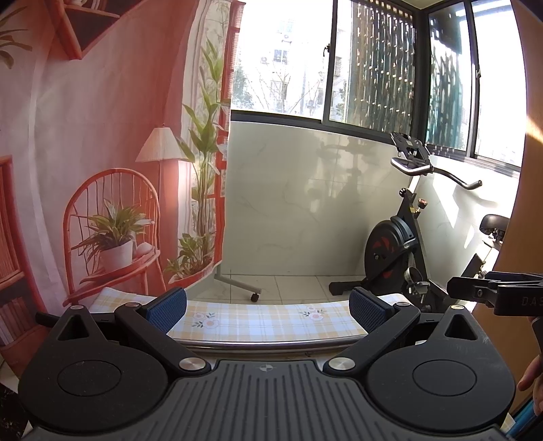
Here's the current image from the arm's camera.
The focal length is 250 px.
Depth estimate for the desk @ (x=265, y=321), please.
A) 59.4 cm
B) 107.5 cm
A
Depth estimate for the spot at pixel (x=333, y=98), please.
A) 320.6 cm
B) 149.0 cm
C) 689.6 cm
B
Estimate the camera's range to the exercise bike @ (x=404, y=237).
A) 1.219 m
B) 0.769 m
A
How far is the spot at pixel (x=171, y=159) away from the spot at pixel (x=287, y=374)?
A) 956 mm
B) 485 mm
A
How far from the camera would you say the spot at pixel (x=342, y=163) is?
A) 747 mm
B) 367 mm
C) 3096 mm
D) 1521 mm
D
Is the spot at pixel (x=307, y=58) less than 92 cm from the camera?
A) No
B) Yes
A
